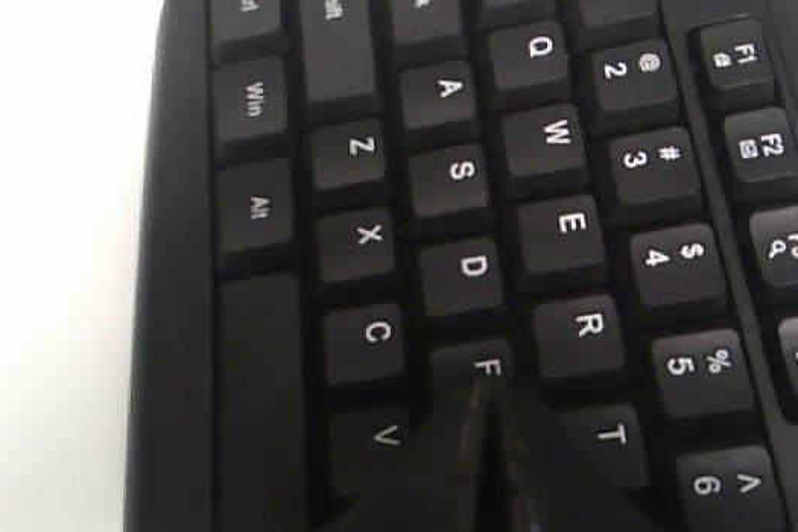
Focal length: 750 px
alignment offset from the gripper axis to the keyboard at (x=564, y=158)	1.5 cm to the right, then 4.3 cm up
